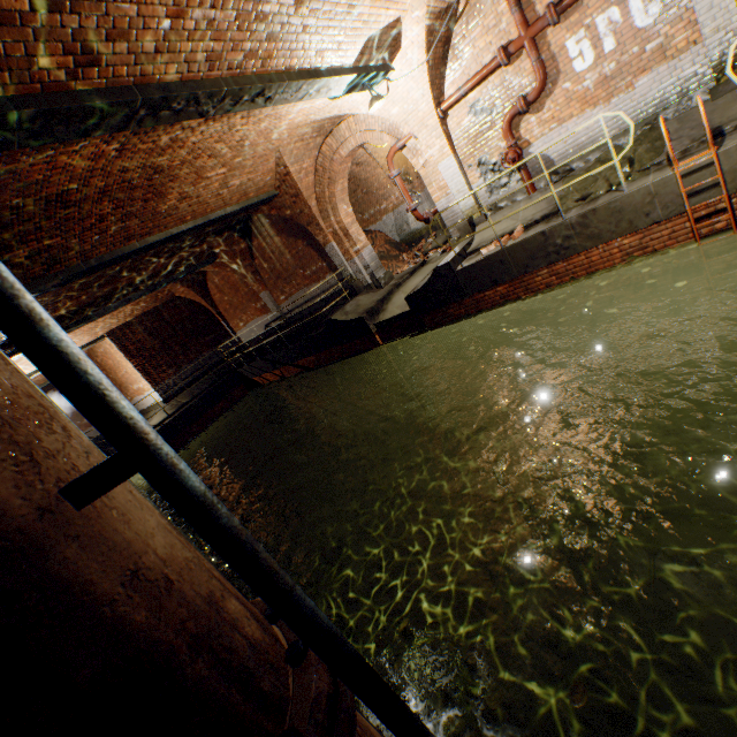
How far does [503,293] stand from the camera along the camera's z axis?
8398 mm

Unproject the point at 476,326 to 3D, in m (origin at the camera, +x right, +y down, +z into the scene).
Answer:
(2.71, -1.06, 9.29)

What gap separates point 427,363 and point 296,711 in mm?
10200

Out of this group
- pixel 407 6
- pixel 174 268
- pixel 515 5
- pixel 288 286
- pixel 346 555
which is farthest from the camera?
pixel 288 286

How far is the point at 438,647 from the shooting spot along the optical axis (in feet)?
23.1

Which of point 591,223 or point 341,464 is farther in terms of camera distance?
point 341,464

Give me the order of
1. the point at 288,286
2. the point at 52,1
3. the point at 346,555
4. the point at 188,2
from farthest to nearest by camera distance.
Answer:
the point at 288,286
the point at 346,555
the point at 188,2
the point at 52,1

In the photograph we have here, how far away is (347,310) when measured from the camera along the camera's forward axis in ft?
39.8

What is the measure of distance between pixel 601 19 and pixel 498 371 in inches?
283

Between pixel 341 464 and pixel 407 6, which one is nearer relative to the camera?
pixel 407 6

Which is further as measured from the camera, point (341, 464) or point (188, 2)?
point (341, 464)

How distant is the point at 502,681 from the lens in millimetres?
6000

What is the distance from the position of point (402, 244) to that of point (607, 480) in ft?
43.1

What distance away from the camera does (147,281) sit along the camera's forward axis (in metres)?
12.8

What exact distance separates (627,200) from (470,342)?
4385 millimetres

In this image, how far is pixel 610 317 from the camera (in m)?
7.50

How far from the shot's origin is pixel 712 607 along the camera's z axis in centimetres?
544

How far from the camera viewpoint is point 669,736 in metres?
4.66

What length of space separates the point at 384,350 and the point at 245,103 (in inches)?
287

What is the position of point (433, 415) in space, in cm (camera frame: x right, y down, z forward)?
(218, 156, 1235)

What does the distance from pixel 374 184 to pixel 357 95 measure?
7.92 metres

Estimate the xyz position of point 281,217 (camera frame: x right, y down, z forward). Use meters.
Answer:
(-3.21, -5.59, 13.59)

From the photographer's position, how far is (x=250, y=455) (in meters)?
17.2
